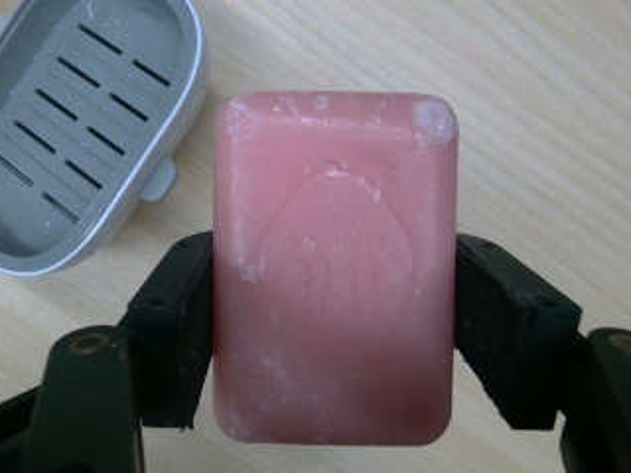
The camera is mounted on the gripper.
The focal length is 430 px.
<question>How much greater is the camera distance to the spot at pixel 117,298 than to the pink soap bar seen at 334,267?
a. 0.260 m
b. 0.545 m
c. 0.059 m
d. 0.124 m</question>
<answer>d</answer>
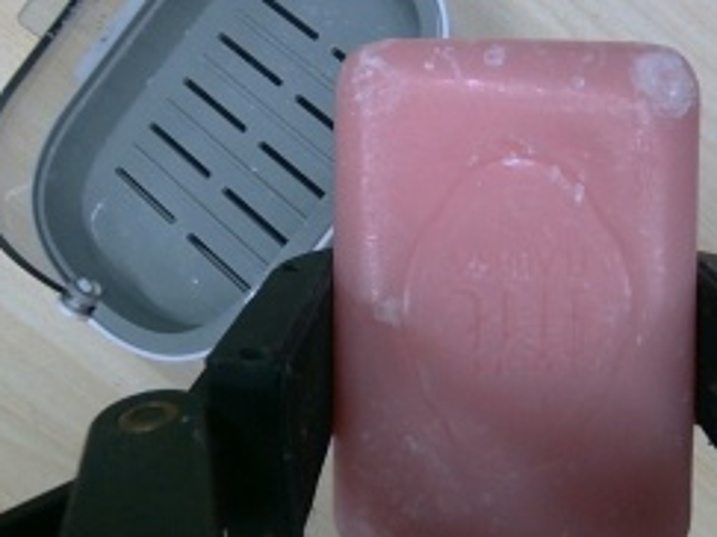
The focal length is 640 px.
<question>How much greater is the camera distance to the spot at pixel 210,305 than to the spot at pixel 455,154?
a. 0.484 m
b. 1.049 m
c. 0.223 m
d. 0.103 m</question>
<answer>d</answer>
